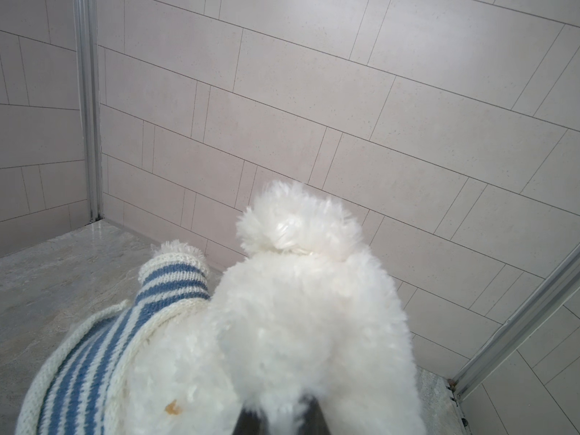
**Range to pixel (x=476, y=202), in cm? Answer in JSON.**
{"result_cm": 55}

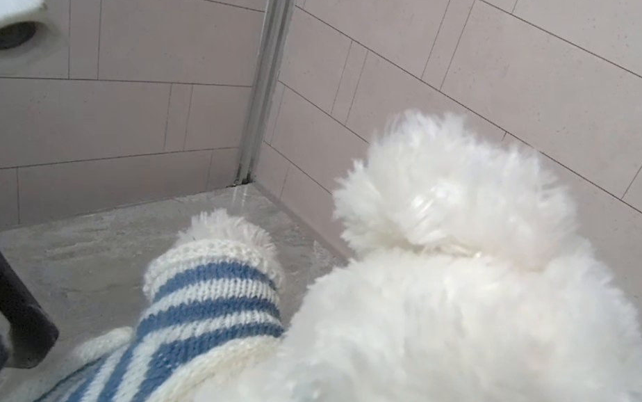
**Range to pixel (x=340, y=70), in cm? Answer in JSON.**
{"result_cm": 83}

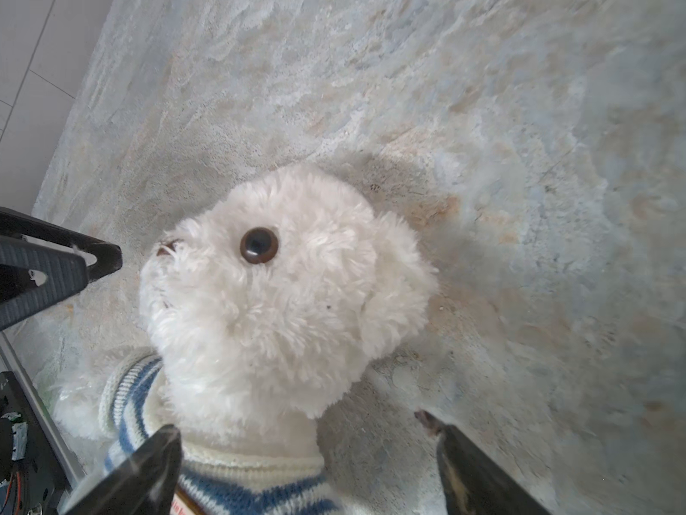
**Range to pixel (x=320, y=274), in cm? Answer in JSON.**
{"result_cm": 12}

